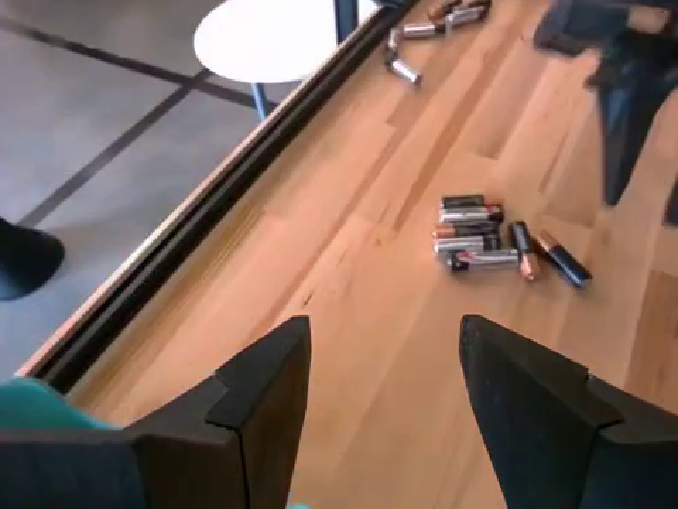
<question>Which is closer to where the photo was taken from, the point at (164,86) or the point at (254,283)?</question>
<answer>The point at (254,283) is nearer the lens.</answer>
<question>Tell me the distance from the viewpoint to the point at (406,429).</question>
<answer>Somewhere near 274 millimeters.</answer>
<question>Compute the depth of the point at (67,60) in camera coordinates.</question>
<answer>Somewhere near 2349 millimeters.</answer>
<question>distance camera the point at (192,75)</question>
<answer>Roughly 2148 millimeters from the viewpoint.</answer>
